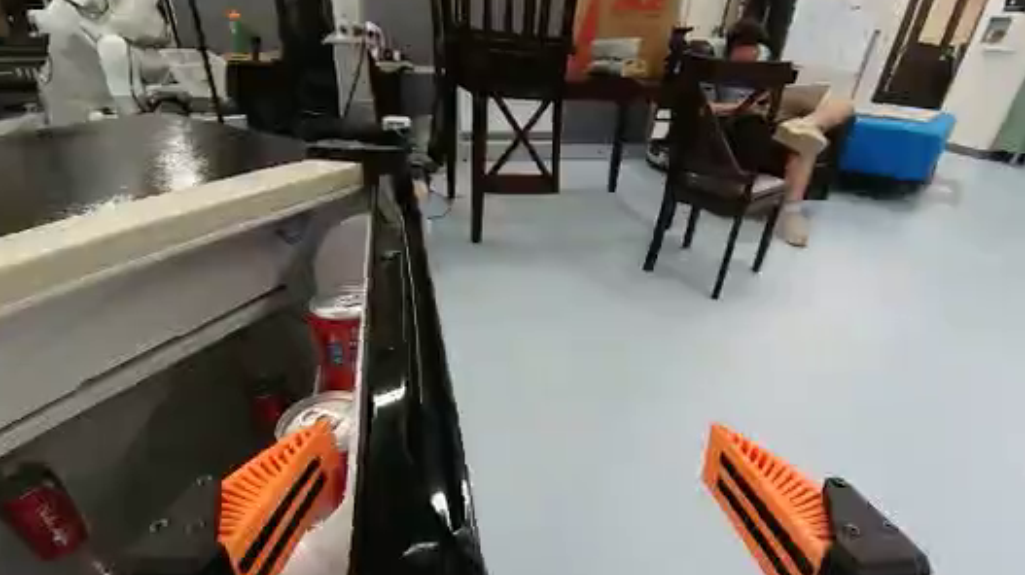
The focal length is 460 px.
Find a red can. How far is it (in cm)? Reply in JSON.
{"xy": [32, 502], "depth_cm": 46.4}
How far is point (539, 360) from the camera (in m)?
1.54
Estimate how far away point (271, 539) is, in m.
0.13
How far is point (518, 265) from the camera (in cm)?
214.9
